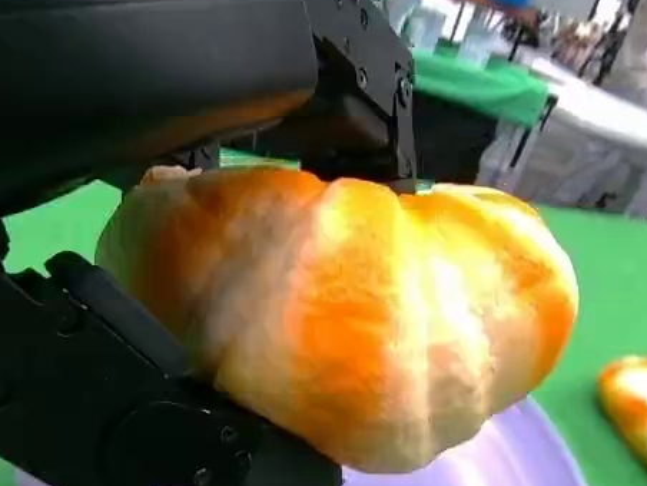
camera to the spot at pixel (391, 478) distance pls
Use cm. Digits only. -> 21.1
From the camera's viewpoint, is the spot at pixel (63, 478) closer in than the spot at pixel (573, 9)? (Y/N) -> Y
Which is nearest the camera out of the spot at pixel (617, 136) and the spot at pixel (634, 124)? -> spot at pixel (617, 136)
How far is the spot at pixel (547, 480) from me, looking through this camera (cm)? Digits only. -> 21.2
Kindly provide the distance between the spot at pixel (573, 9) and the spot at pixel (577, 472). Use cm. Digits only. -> 111.6
